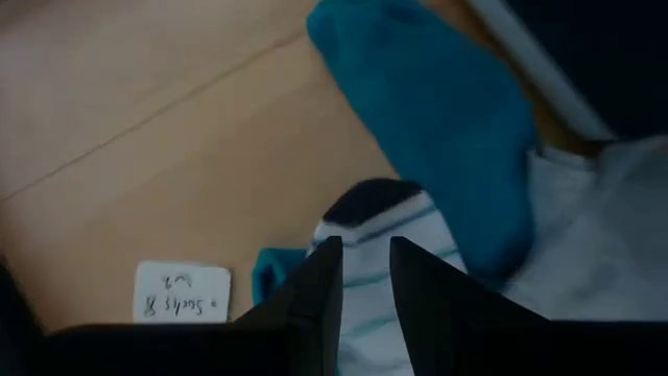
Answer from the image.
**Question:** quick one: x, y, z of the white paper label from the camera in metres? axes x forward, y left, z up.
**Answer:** (0.161, 0.073, -0.049)

